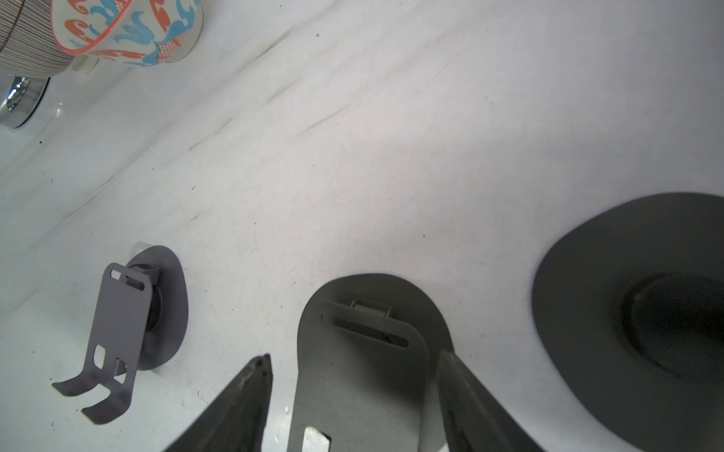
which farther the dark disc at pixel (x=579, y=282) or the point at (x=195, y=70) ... The point at (x=195, y=70).
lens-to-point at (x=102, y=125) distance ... 10 in.
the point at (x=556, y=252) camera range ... 4 in.
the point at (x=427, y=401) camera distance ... 4 in.
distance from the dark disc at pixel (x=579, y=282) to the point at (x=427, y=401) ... 3 in.
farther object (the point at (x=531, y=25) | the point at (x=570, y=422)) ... The point at (x=531, y=25).
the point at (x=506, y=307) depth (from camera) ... 4 in.
